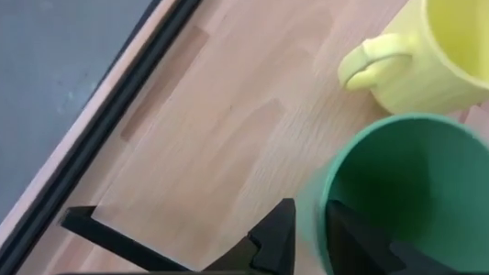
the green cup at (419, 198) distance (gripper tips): 8.0 centimeters
